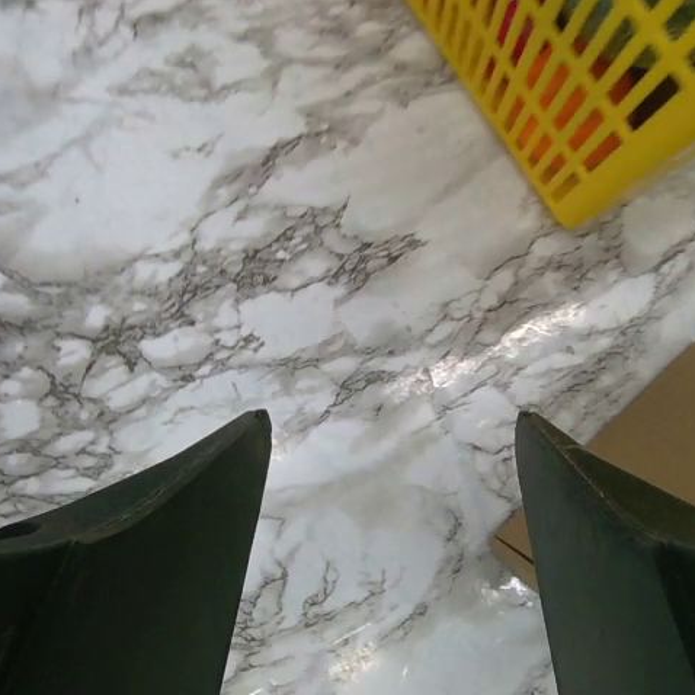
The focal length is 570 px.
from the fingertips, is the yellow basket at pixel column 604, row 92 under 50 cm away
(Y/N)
Y
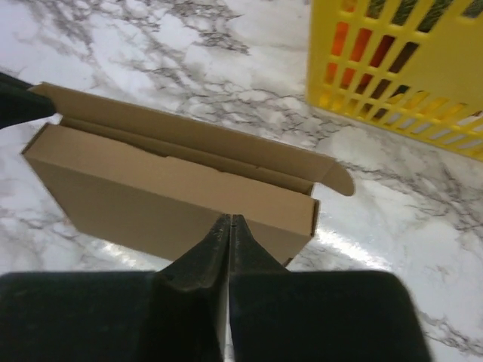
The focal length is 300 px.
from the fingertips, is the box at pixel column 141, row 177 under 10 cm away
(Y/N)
Y
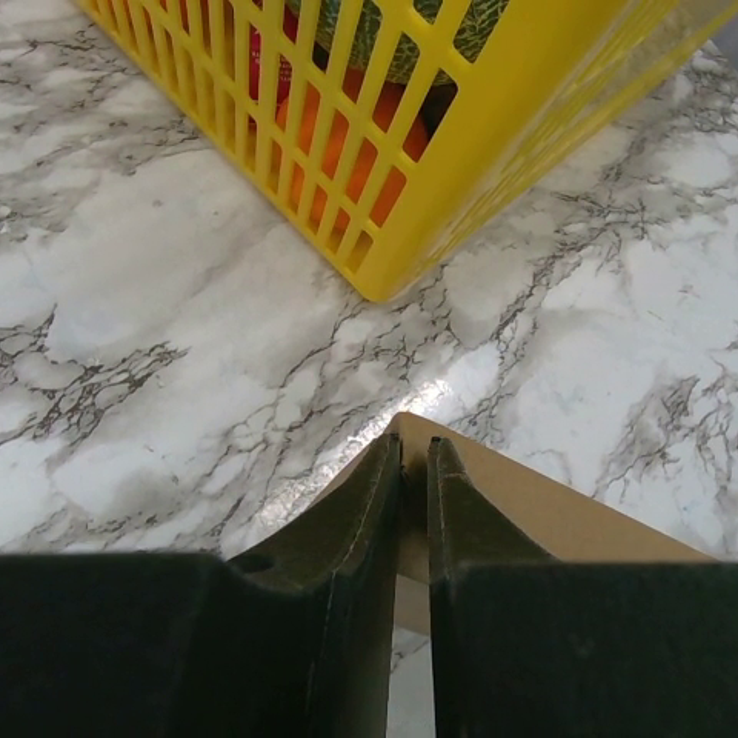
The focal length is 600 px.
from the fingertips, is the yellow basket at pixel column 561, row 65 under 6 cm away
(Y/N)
N
